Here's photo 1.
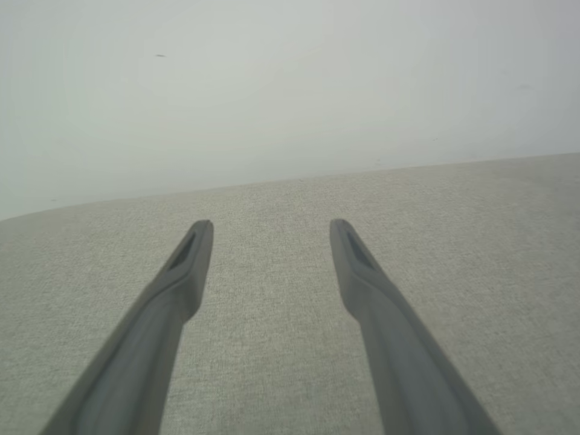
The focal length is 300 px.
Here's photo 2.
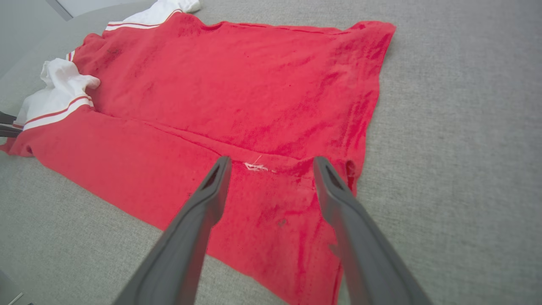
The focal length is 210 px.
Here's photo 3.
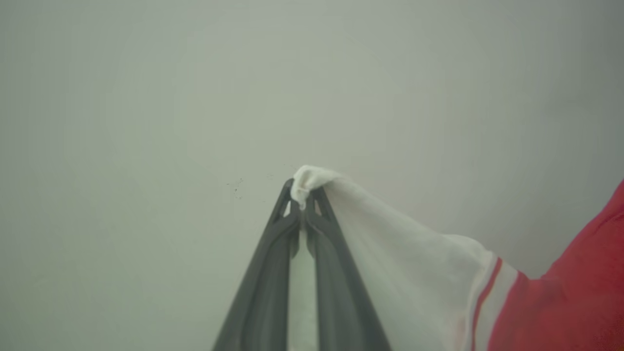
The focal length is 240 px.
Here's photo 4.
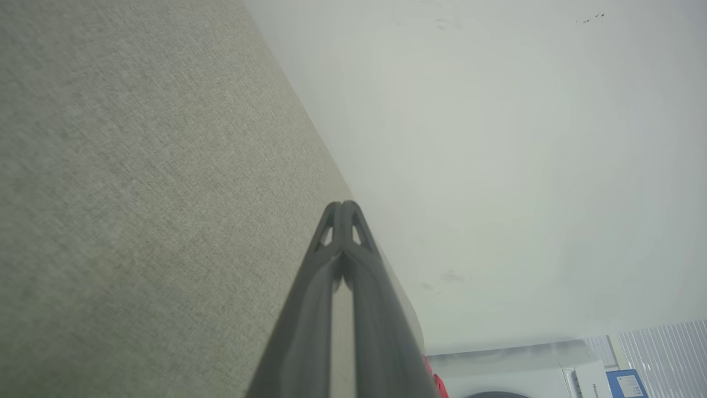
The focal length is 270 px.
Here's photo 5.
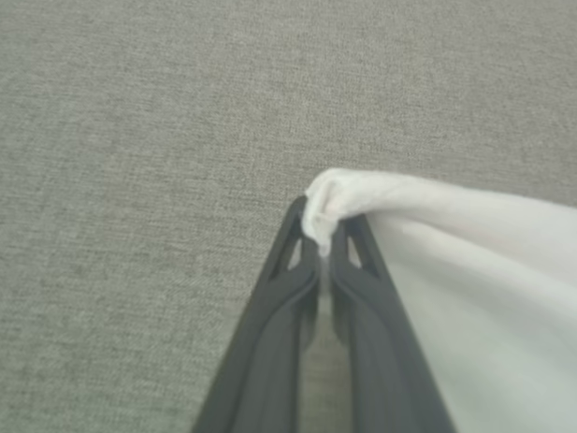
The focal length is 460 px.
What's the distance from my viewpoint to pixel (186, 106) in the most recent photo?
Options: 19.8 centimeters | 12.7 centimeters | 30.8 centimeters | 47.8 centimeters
19.8 centimeters
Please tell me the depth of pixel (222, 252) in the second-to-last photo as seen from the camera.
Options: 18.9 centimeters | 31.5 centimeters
18.9 centimeters
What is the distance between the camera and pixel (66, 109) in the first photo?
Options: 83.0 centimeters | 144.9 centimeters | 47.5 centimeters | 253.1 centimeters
47.5 centimeters
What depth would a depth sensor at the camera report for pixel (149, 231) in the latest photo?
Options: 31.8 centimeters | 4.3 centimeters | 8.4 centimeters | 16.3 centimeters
16.3 centimeters
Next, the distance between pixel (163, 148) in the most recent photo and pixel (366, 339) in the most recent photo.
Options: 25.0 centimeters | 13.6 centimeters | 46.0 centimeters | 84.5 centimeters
13.6 centimeters
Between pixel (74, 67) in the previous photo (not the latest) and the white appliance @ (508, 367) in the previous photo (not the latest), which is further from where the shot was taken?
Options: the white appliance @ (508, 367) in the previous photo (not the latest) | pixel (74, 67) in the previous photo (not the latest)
the white appliance @ (508, 367) in the previous photo (not the latest)
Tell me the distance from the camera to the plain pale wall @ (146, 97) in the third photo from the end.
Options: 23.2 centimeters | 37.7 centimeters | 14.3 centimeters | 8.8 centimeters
37.7 centimeters
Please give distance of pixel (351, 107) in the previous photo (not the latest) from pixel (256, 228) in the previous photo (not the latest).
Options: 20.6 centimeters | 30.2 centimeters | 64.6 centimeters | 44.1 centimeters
44.1 centimeters
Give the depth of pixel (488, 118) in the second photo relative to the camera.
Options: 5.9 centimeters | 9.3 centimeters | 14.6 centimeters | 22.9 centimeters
14.6 centimeters
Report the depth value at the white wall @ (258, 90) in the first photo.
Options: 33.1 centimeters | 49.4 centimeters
49.4 centimeters
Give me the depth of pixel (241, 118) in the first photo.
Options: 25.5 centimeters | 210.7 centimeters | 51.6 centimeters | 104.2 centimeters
51.6 centimeters
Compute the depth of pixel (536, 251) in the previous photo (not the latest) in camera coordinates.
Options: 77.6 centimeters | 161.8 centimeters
77.6 centimeters
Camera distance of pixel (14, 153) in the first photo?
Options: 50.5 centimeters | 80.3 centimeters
50.5 centimeters
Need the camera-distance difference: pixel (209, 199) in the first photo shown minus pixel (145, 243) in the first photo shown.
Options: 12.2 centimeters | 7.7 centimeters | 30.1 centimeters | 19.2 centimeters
7.7 centimeters
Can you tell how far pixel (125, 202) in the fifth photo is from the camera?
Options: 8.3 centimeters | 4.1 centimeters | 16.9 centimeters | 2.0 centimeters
16.9 centimeters
